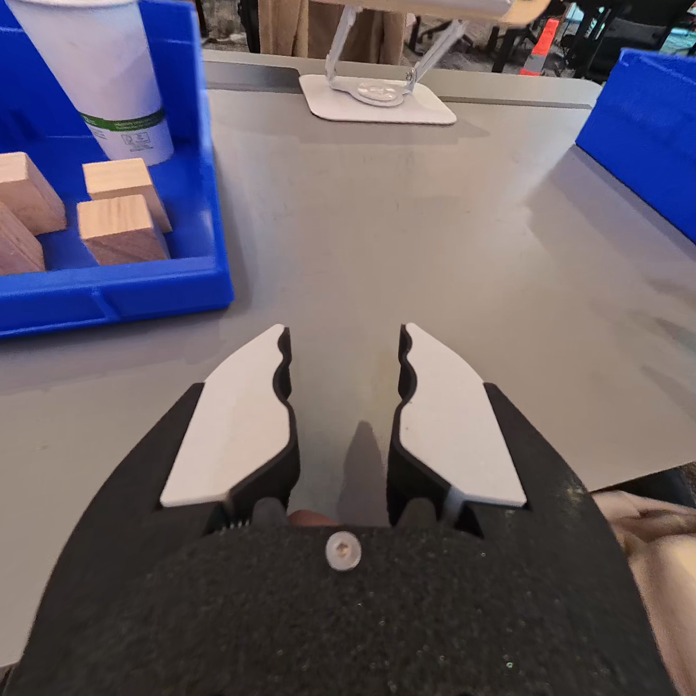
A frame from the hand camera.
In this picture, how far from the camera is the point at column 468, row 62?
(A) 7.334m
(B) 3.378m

B

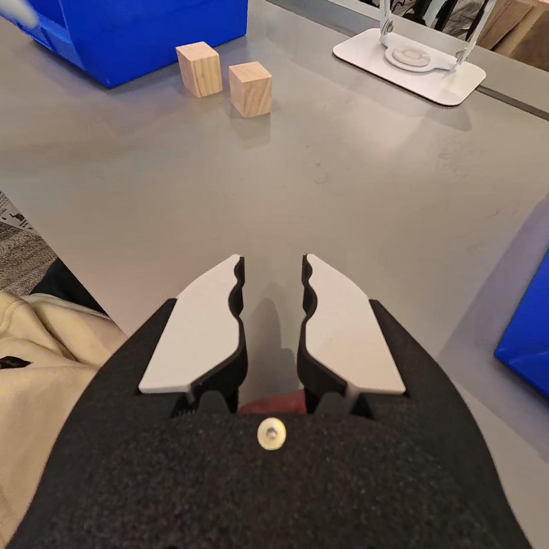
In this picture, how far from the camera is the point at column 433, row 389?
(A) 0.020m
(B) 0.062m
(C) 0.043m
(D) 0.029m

B

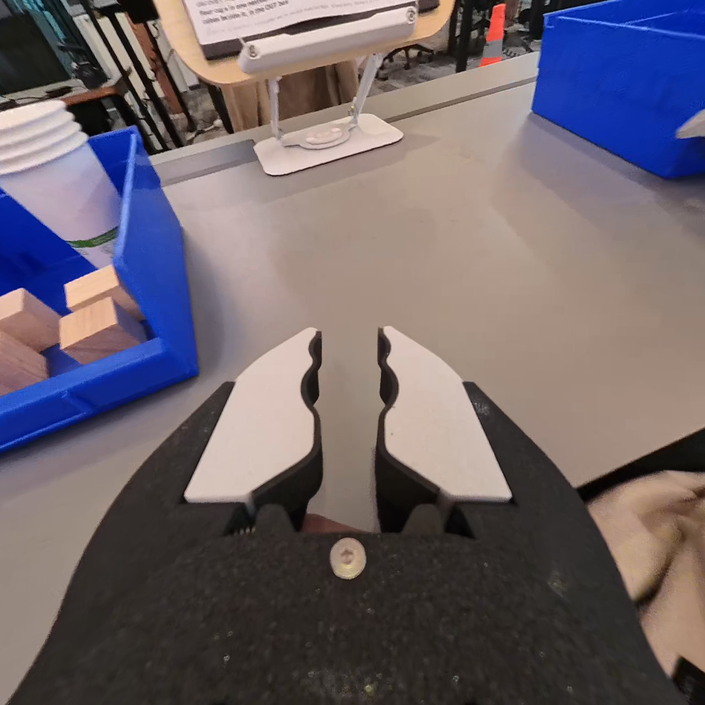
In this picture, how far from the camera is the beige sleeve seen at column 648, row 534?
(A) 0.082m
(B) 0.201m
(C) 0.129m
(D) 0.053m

B

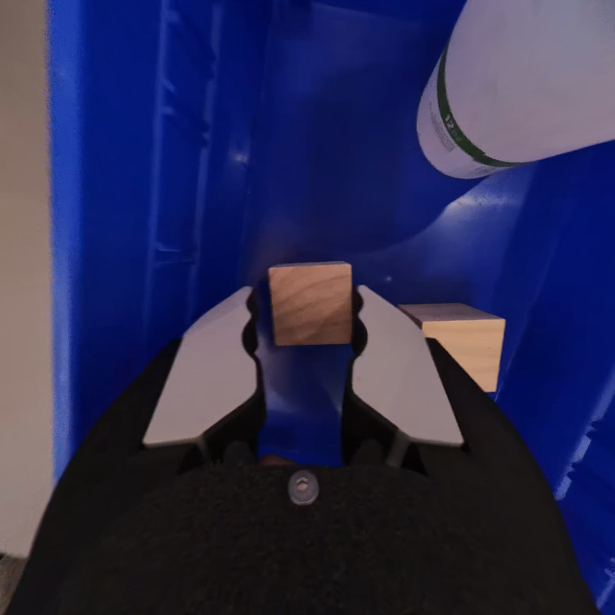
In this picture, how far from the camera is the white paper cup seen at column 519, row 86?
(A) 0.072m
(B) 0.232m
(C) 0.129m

A

